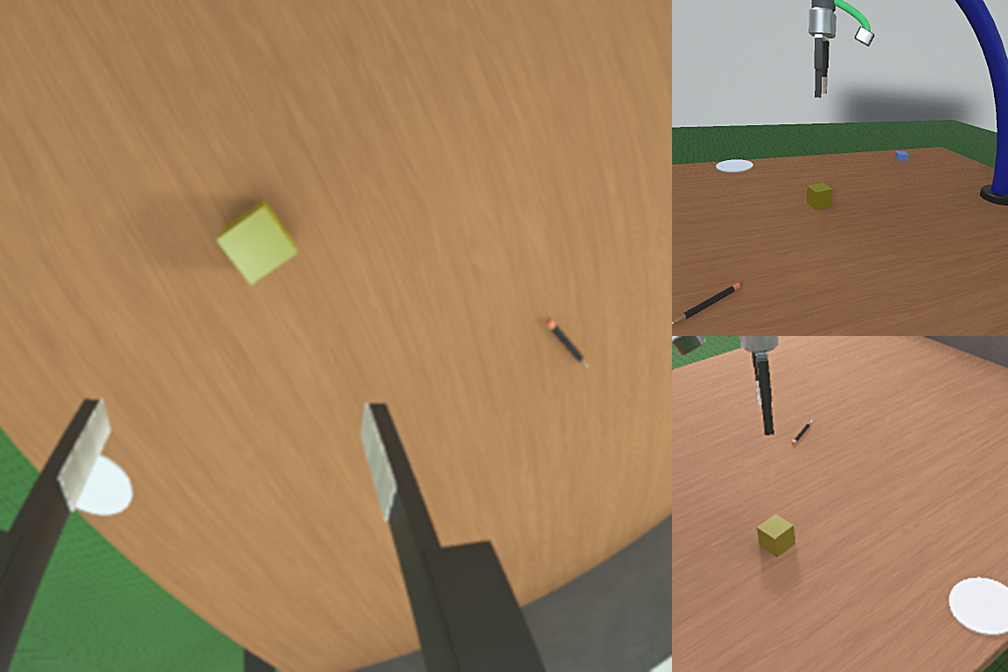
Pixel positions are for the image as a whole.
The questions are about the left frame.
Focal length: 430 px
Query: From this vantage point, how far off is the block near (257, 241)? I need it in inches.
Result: 11.8 inches.
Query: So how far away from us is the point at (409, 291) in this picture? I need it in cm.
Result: Maybe 38.3 centimeters.
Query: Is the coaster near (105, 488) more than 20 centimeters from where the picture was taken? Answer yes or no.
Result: Yes
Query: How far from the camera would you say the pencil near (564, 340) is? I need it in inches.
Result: Close to 16.8 inches.
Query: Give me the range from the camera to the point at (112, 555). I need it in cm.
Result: Close to 157.7 centimeters.
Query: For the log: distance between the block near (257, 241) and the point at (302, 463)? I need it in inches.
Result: I'd say 10.0 inches.
